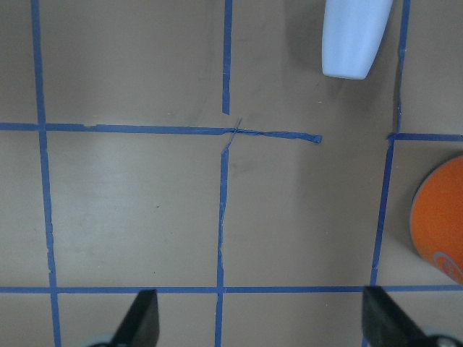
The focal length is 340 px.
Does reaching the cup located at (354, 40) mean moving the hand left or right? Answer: right
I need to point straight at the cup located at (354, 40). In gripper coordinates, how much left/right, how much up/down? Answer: right by 12.8 cm, then up by 19.0 cm
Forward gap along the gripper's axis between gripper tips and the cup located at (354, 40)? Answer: ~25.4 cm
